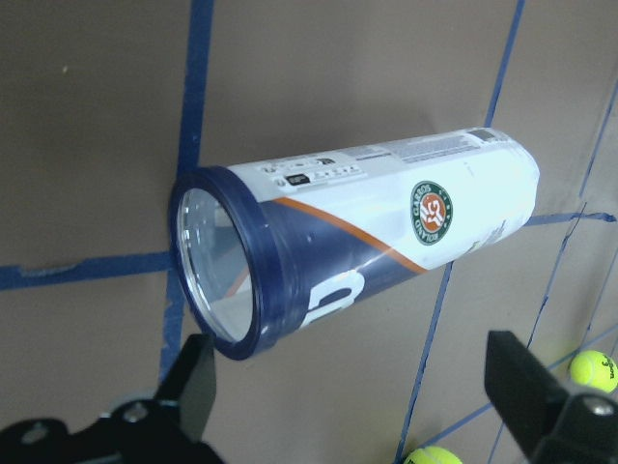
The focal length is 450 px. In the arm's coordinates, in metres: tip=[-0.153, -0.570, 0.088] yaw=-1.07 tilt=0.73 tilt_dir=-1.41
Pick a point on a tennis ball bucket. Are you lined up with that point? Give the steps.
Tennis ball bucket: at (284, 241)
Spot straight below the gripper: (311, 313)
Gap right in the image ≈ -0.008 m
Gap up in the image ≈ 0.032 m
Image right, in the arm's axes = (cos(yaw), sin(yaw)) = (cos(-1.07), sin(-1.07)) = (0.480, -0.877)
Image up, in the arm's axes = (-sin(yaw), cos(yaw)) = (0.877, 0.480)
Move = gap right * image right + gap up * image up = -0.008 * (0.480, -0.877) + 0.032 * (0.877, 0.480) = (0.024, 0.022) m
Goal = tip + move = (-0.153, -0.570) + (0.024, 0.022) = (-0.129, -0.548) m
Distance to move = sqrt(0.024^2 + 0.022^2) = 0.033 m
Lined up (within 0.02 m)? 0.033 >= 0.02, so no
